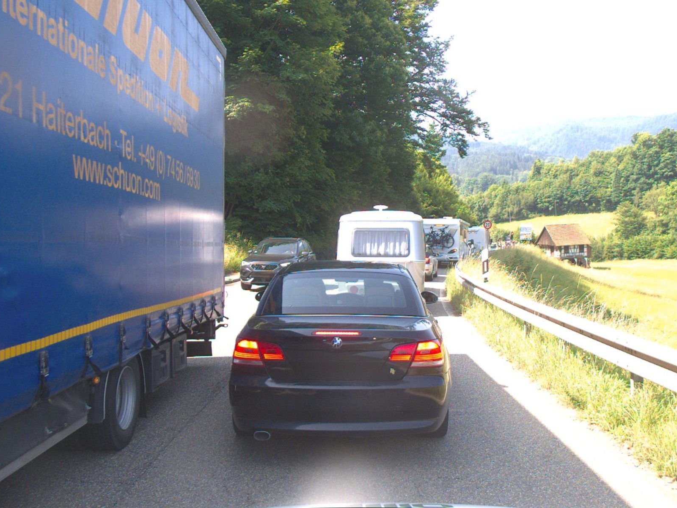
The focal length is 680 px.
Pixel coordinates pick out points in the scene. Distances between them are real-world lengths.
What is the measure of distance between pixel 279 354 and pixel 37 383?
162cm

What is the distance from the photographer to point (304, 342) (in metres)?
4.75

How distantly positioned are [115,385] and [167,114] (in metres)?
2.34

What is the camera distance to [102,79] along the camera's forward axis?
177 inches

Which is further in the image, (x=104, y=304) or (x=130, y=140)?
(x=130, y=140)

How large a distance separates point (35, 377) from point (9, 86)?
4.56ft

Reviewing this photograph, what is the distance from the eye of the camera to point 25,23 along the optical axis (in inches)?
136

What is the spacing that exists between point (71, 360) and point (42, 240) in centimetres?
71

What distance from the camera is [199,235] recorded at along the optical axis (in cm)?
737

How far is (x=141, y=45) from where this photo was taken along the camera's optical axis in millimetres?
5362

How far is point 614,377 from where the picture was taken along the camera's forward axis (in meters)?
6.47

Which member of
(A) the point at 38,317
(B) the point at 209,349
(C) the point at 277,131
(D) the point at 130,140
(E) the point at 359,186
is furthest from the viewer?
(E) the point at 359,186

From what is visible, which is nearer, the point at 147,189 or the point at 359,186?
the point at 147,189

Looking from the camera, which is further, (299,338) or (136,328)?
(136,328)

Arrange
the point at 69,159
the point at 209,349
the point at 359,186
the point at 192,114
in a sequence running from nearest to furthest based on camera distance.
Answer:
1. the point at 69,159
2. the point at 192,114
3. the point at 209,349
4. the point at 359,186

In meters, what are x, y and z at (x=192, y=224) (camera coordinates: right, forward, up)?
(-1.51, 7.13, 0.29)

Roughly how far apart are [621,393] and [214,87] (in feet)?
18.1

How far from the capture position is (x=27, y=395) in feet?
11.3

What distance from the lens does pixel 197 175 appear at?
287 inches

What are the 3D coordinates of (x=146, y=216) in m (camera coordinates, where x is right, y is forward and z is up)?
(-1.54, 5.53, 0.28)

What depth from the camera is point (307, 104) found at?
1456 inches

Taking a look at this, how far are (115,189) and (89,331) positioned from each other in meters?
1.01

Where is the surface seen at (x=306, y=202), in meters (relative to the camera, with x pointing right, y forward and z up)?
(-1.73, 37.64, 2.71)
